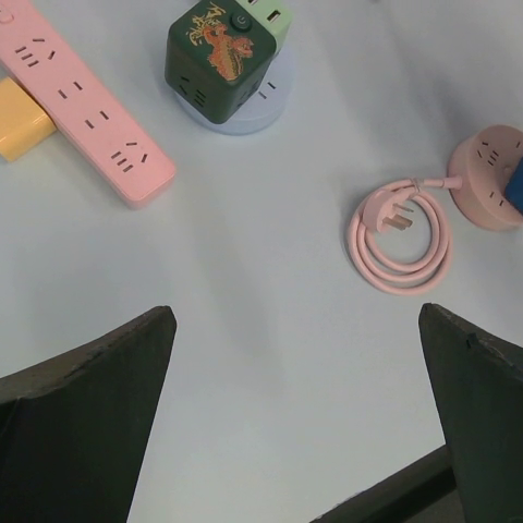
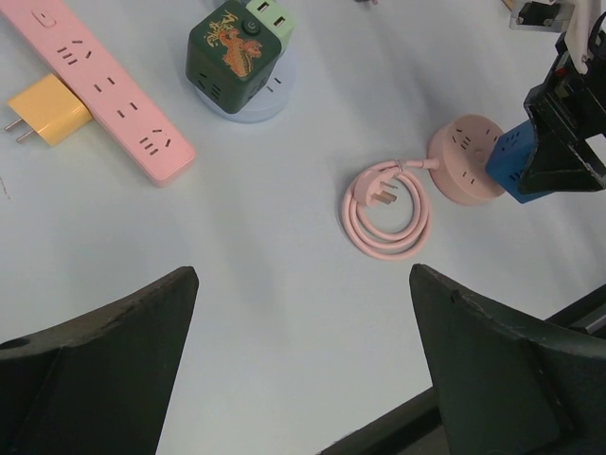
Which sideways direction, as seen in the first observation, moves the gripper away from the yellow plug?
Right
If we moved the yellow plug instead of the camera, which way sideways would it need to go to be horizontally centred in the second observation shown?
Right
